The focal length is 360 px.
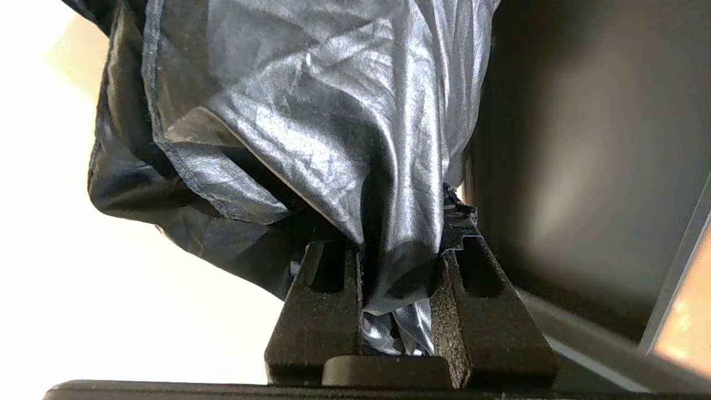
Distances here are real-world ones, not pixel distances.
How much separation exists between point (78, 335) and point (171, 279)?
0.265 ft

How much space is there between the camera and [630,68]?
323 mm

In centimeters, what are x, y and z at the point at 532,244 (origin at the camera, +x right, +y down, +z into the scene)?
(25.6, 6.3, 52.0)

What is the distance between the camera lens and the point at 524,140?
440 mm

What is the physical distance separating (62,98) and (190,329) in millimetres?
240

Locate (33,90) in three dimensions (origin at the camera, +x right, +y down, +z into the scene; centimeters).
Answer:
(-20.9, -7.2, 23.0)

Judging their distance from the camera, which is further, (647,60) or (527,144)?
(527,144)

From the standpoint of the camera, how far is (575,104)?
375 mm

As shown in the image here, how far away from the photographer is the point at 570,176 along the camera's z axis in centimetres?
42.3

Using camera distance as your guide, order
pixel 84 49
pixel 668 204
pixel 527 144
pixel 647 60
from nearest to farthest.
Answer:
pixel 84 49, pixel 647 60, pixel 668 204, pixel 527 144

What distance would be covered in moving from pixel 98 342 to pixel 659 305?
1.959 ft

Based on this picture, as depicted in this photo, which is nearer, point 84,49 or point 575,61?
point 84,49

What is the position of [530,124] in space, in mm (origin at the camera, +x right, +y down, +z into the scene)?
(205, -92, 422)

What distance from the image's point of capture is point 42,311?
0.902 feet

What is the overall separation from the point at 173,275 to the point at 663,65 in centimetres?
47.5

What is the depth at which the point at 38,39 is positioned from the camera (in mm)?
223

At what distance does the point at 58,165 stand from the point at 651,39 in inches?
18.82

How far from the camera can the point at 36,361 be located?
0.924 ft

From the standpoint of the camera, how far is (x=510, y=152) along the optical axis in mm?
459

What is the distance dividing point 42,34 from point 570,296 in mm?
633

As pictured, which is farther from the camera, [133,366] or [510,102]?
[510,102]

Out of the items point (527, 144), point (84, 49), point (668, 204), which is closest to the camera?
point (84, 49)

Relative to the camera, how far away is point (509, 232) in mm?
537
